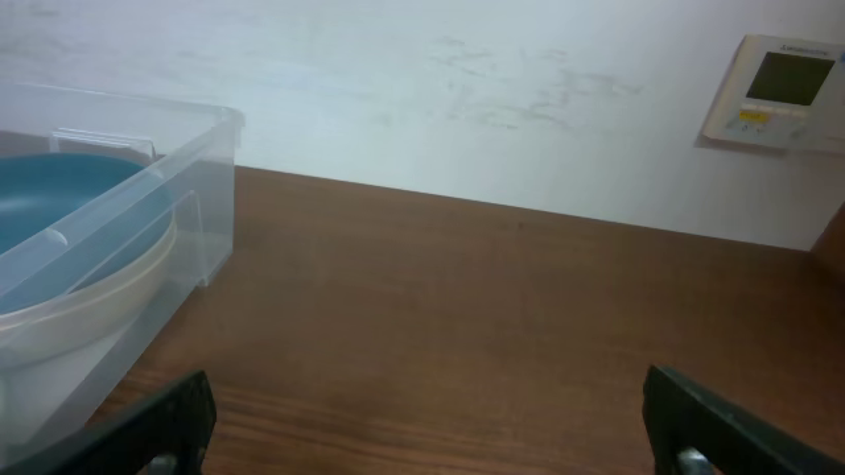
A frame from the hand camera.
Which way to the blue bowl @ (50, 182) from the tool tip, left or right? -> left
To get my fingers lined up with the container @ (93, 292), which way and how far do I move sideways? (Unit: inches) Leave out the unit. Count right as positive. -> -7.5
How far is it, along the gripper's heading, from the fingertips to the blue bowl @ (50, 182)? (Unit: inches) Leave out the unit. -> 11.1
